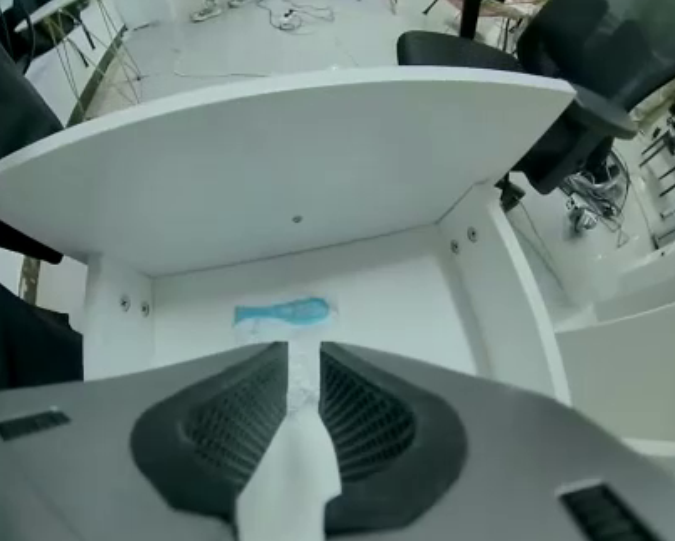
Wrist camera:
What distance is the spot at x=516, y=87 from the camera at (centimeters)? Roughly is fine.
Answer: Approximately 11 cm.
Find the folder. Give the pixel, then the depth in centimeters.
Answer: I can't find the folder in this picture.
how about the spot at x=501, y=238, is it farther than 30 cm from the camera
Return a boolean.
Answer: False
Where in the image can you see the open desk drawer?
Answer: x=407, y=283
